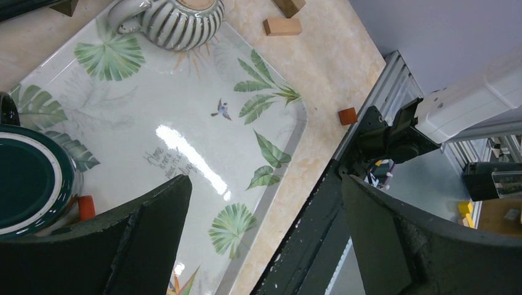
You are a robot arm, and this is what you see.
The white ribbed mug is the target; the vertical direction the leaf-printed tray located at (156,114) needs to travel in the image is up.
From the camera's view, the hand is located, with respect to the white ribbed mug, on the right.
To avoid the leaf-printed tray located at (156,114), the gripper should sidestep right.
